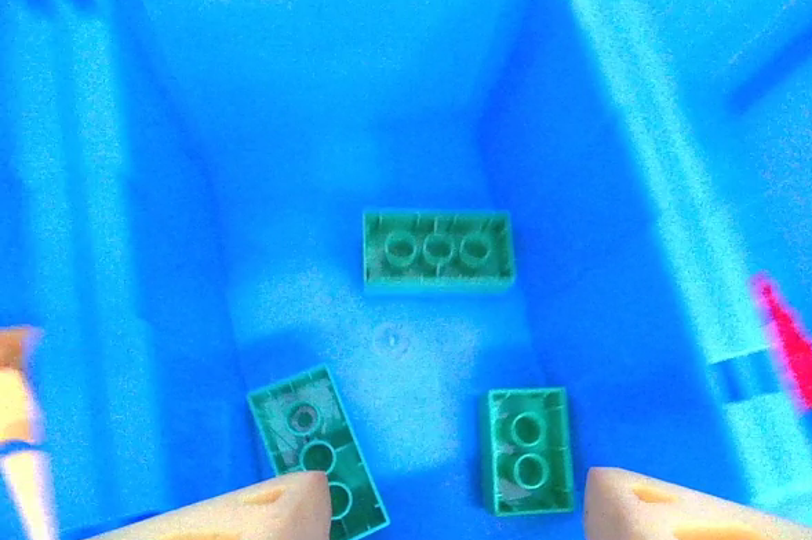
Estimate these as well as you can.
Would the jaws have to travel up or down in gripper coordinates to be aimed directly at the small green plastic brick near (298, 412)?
It's down in the gripper's frame.
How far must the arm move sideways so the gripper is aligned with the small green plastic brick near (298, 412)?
60 mm left.
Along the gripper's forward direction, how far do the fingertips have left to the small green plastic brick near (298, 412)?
Looks like 98 mm.
